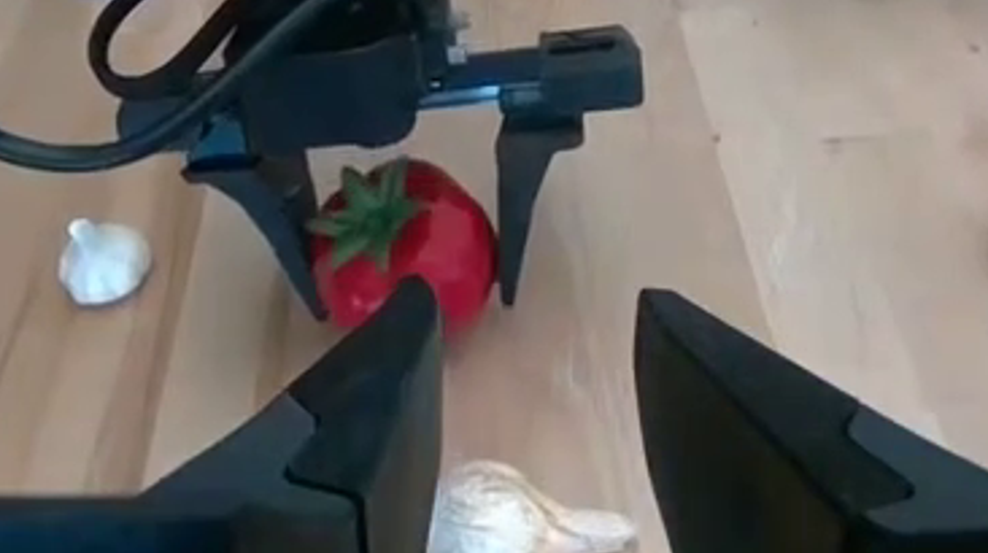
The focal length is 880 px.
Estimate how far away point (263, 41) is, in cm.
23.9
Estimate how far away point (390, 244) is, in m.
0.32
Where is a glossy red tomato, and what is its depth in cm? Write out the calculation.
Position in the image: (403, 227)
Edges: (314, 248), (495, 248)
Apparent span = 495 − 314 = 181 px
True span ≈ 6.7 cm
Distance from the camera = focal length × true span / apparent span = 880 × 6.7 / 181 = 32.6 cm
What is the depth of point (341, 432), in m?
0.07
